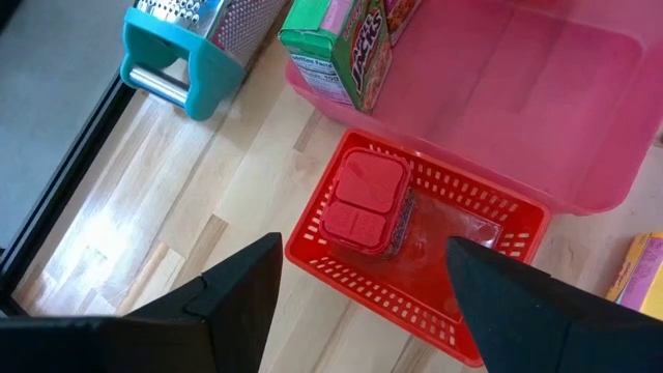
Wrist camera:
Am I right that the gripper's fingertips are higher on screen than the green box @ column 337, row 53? No.
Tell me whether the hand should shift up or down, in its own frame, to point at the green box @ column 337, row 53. In the gripper frame, pointing straight at the green box @ column 337, row 53 requires the gripper to move up.
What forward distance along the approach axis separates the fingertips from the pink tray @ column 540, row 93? For the fingertips to be even with the pink tray @ column 540, row 93, the arm must advance 20.0 cm.
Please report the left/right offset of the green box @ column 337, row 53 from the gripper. The sideways correction needed to align the end effector with the green box @ column 337, row 53 is 0.9 cm to the left.
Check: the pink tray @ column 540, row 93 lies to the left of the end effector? no
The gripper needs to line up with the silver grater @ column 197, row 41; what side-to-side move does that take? The side offset from the fingertips to the silver grater @ column 197, row 41 works out to 13.2 cm to the left.
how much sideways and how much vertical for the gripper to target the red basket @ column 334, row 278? Pointing the fingers straight at the red basket @ column 334, row 278 calls for a shift of 1.1 cm to the left and 8.7 cm down.
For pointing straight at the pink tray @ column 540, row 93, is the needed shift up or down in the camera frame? Judging by the wrist camera, the tool tip reaches alignment with the pink tray @ column 540, row 93 by moving up.
